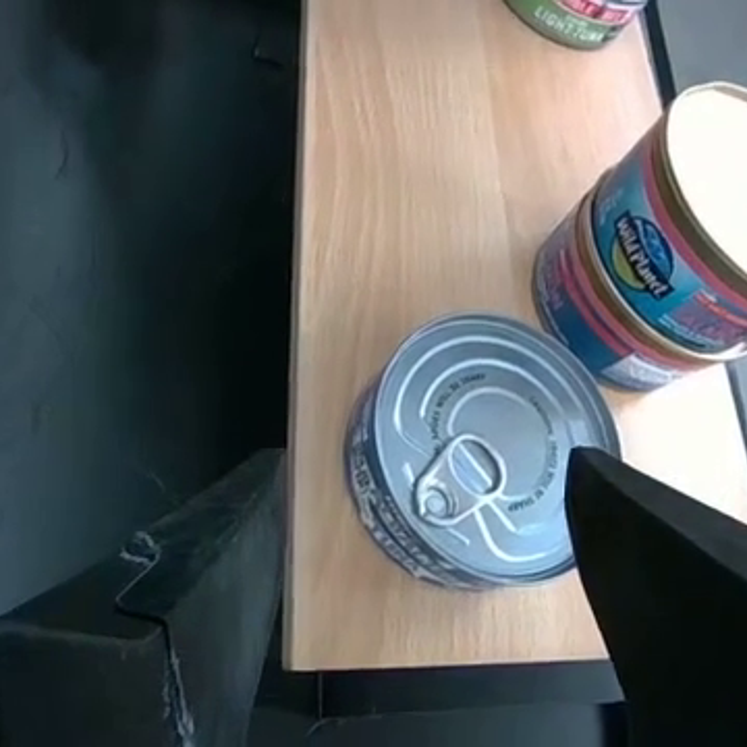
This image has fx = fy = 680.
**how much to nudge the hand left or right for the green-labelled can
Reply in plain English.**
I'd say 9.3cm to the right.

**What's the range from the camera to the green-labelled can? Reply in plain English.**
Close to 33.9cm.

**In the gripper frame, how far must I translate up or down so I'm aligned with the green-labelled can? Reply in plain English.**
Roughly 9.4cm up.

